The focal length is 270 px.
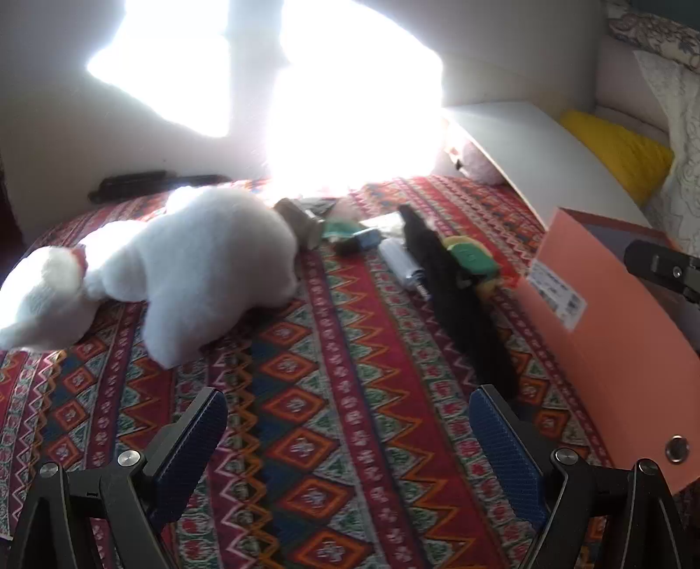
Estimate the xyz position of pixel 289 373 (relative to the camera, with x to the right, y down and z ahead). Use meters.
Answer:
(-0.050, 0.071, 0.234)

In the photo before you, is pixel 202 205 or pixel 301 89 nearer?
pixel 202 205

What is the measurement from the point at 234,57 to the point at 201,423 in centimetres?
54.7

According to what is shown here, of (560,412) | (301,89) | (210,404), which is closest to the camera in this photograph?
(210,404)

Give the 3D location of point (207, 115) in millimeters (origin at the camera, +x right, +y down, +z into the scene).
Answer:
(-263, -327, 413)

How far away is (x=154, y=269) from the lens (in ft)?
0.667

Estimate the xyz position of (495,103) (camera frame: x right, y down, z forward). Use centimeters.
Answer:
(35.5, -45.0, 51.3)

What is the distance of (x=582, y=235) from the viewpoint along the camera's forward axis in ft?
0.679

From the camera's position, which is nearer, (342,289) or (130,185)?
(342,289)

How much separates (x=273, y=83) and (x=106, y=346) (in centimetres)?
48.8

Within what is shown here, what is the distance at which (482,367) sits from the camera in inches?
8.90

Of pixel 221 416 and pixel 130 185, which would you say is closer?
pixel 221 416

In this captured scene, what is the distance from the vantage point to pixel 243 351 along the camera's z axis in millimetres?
246

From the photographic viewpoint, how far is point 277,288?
268mm

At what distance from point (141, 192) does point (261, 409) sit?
1.709 ft

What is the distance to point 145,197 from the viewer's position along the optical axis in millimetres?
445

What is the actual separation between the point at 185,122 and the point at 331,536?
24.59 inches

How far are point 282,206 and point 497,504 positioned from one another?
0.354 m

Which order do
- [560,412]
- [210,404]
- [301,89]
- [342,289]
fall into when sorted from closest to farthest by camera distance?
[210,404], [560,412], [342,289], [301,89]

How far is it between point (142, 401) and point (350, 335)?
0.208 meters

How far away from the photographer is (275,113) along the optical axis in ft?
1.472

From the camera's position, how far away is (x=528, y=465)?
0.061 m

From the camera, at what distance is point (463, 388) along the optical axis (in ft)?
0.744
